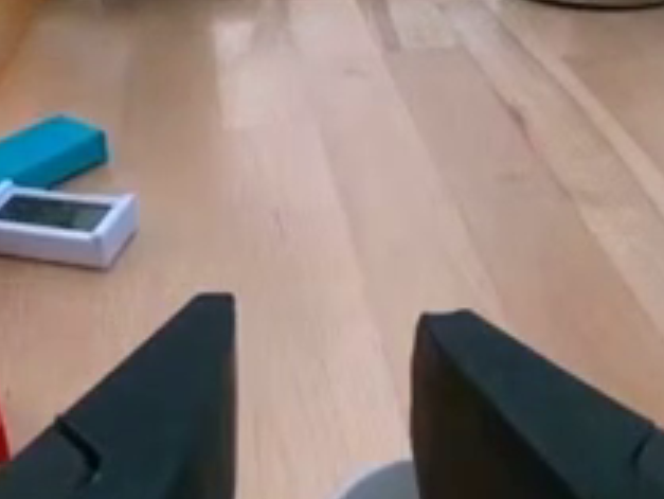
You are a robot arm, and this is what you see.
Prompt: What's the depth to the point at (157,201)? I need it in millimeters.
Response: About 446 millimeters.

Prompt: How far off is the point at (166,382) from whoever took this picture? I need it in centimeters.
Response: About 8.2 centimeters.

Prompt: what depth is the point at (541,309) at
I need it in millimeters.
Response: About 379 millimeters.

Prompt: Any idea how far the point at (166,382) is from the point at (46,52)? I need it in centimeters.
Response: About 55.4 centimeters.

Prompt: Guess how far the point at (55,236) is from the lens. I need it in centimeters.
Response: About 40.1 centimeters.

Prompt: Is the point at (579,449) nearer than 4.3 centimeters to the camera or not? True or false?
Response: False.

